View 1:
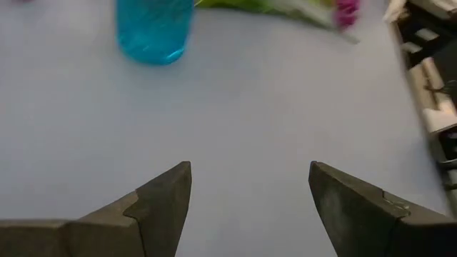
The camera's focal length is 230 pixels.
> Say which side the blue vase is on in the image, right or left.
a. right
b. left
b.
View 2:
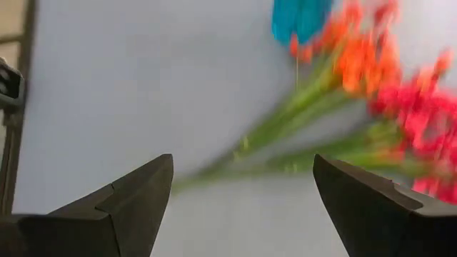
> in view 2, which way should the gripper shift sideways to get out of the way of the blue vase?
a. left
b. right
a.
